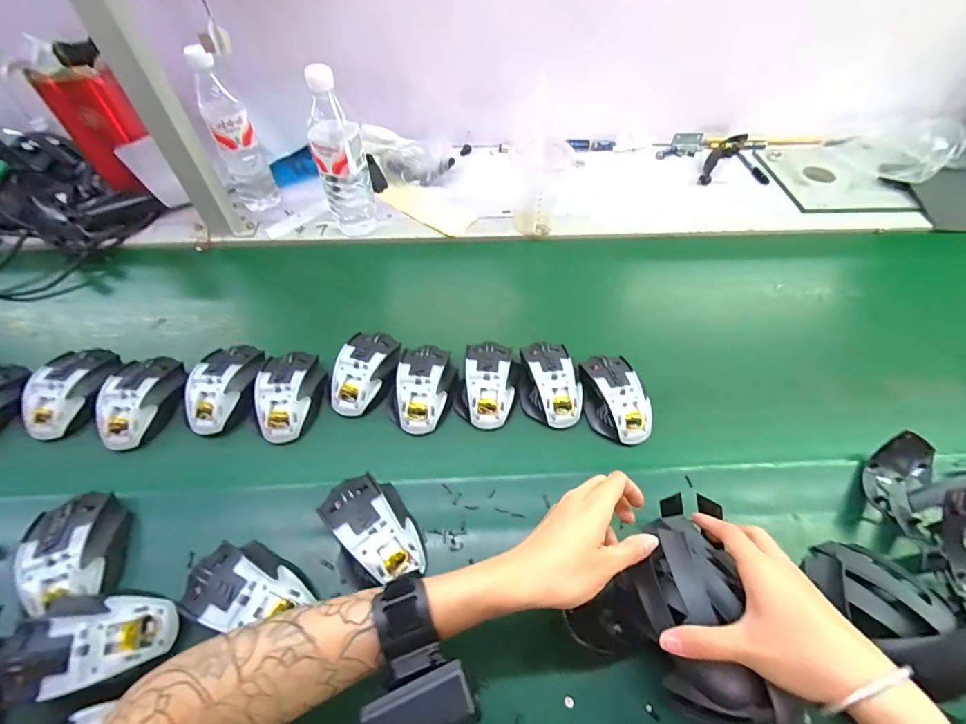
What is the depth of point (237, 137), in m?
0.622
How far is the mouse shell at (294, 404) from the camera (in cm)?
50.5
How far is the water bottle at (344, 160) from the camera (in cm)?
60.8
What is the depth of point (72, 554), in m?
0.372
